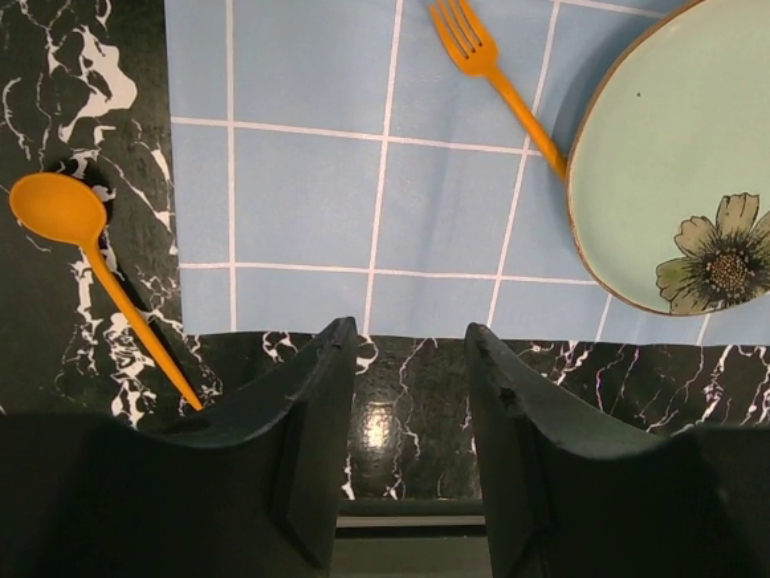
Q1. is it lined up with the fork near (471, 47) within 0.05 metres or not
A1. yes

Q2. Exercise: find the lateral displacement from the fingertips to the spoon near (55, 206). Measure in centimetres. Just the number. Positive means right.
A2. -18.8

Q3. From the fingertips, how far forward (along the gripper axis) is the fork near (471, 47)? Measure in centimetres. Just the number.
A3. 18.2

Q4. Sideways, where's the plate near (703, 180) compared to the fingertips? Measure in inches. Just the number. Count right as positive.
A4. 7.0

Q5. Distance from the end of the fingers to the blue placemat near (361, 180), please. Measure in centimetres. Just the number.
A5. 16.5

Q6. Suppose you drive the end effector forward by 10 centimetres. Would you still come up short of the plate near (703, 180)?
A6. yes

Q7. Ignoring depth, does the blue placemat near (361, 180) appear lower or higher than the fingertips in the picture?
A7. higher

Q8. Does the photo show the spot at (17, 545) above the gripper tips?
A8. no

